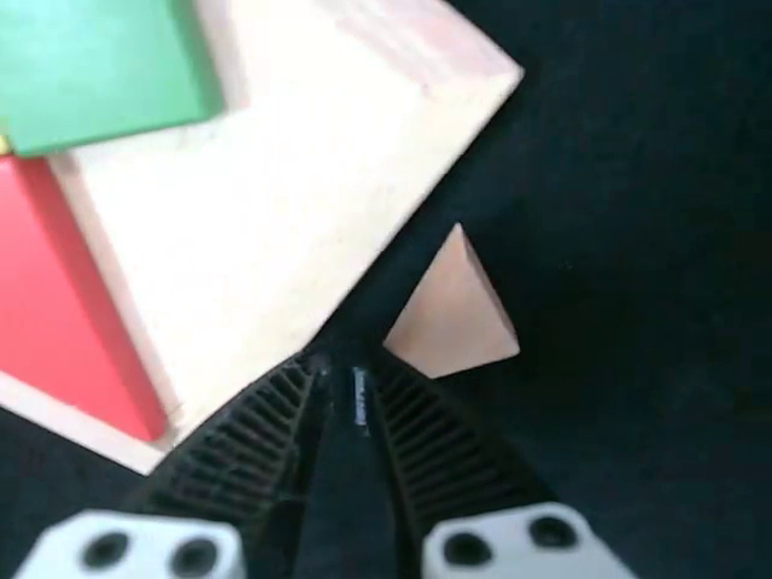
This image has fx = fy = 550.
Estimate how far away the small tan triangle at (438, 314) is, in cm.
11.6
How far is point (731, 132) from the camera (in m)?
0.095
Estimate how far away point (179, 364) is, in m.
0.121
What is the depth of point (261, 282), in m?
0.111
